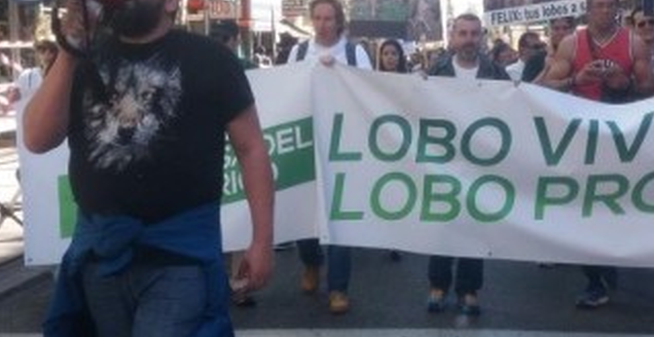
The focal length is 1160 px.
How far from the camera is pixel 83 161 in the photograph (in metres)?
3.49

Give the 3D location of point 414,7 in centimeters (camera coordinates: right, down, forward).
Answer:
(201, -371, 2650)

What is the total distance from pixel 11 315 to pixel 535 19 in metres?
8.02

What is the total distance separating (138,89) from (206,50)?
0.23 metres

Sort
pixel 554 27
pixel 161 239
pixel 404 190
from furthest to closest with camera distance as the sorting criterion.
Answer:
1. pixel 554 27
2. pixel 404 190
3. pixel 161 239

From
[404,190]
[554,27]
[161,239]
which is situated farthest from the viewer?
[554,27]

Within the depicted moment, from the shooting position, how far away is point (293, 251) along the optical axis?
9312mm

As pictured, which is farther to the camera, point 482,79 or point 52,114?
point 482,79

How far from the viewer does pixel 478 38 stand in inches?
290

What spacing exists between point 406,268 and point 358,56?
167 centimetres

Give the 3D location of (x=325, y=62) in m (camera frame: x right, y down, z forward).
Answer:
(0.00, -0.63, 6.91)

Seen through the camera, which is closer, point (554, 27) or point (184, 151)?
point (184, 151)

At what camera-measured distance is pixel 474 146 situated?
265 inches

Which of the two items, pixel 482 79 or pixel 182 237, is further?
pixel 482 79

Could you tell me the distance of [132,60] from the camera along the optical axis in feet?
11.4

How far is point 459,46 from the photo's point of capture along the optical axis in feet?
24.1

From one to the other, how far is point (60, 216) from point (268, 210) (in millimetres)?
4268

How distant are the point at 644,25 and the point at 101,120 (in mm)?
10062

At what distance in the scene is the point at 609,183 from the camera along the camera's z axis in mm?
6570

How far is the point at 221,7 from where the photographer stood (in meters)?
29.4

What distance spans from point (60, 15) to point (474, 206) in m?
3.65

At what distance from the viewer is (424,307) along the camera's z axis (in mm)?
7165

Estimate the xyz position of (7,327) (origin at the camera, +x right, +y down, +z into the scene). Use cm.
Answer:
(-190, 95, 710)
